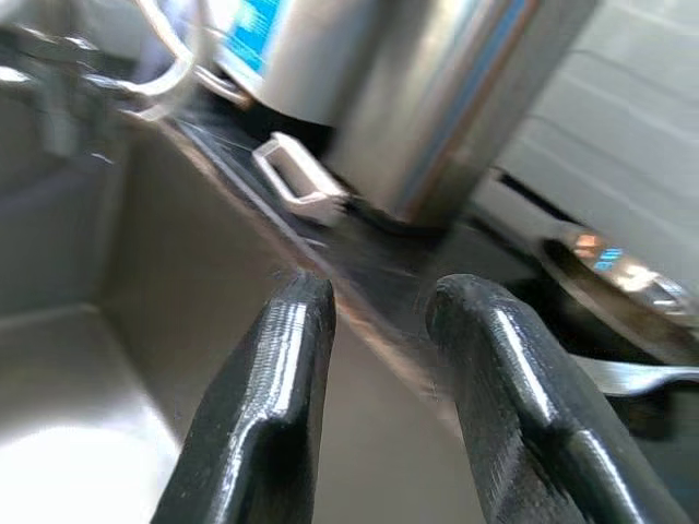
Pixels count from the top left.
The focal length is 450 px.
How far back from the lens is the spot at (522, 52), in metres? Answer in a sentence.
From the viewpoint of this photo, the spot at (522, 52) is 0.295 metres away.
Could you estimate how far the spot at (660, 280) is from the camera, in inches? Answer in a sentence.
In camera coordinates, the spot at (660, 280) has a depth of 16.0 inches.
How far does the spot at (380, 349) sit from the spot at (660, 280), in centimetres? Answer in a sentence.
Measured point to point, the spot at (660, 280) and the spot at (380, 349) are 33.0 centimetres apart.
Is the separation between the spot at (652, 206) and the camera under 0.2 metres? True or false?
False.
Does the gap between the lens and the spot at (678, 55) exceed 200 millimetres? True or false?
True.
